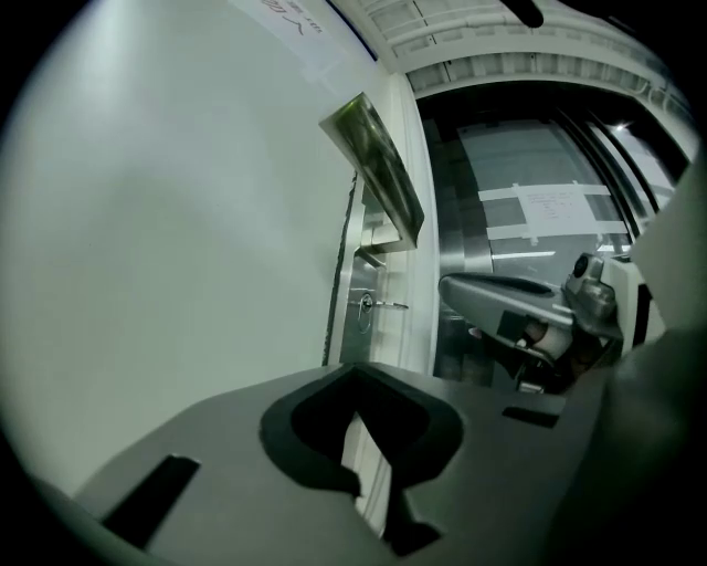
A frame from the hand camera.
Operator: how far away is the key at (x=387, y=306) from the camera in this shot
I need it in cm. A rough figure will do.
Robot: 19
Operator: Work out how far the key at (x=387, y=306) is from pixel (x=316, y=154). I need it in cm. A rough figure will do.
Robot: 17
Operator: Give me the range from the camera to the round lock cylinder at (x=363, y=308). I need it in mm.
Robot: 155
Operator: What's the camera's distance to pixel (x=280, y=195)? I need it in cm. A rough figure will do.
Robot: 10
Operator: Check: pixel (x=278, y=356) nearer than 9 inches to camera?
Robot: yes
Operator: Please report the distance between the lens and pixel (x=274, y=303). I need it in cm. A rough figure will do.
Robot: 10
